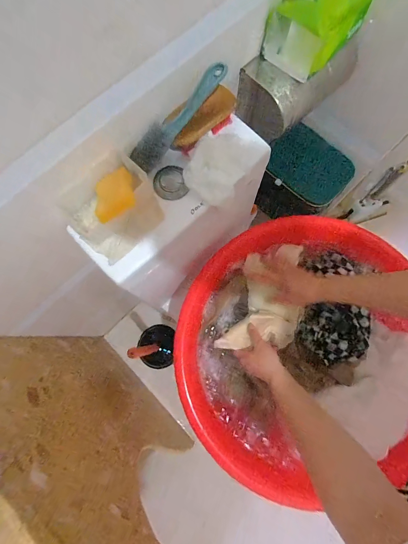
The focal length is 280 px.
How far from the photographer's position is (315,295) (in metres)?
0.499

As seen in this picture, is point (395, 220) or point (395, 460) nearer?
point (395, 460)

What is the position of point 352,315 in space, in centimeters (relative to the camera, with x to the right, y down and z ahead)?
(30.5, 8.9, 57.2)

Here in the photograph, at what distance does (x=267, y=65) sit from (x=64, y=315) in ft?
3.208

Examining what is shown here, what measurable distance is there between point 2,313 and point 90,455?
622 mm

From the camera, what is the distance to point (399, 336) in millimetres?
575

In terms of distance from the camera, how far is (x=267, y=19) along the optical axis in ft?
1.470

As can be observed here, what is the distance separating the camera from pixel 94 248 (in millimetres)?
425

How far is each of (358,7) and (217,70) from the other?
0.856 feet

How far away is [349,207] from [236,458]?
0.834 metres

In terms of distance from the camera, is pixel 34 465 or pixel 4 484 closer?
pixel 4 484

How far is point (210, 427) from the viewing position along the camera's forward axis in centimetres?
53.2

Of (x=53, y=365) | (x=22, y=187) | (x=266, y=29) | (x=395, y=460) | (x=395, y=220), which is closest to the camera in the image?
(x=22, y=187)

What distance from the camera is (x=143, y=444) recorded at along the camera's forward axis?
69.1 centimetres

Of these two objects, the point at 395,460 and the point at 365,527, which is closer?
the point at 365,527

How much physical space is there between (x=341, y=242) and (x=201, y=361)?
0.391 meters

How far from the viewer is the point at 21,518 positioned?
296 mm

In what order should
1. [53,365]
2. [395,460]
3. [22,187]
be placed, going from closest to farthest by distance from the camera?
[22,187] < [395,460] < [53,365]

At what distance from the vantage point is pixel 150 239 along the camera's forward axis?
443 mm

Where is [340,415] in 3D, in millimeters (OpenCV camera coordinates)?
(269, 283, 551)

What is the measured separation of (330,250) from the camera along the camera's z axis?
60.9 centimetres

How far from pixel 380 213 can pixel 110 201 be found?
39.79 inches

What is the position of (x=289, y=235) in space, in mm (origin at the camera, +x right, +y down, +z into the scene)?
(188, -81, 617)
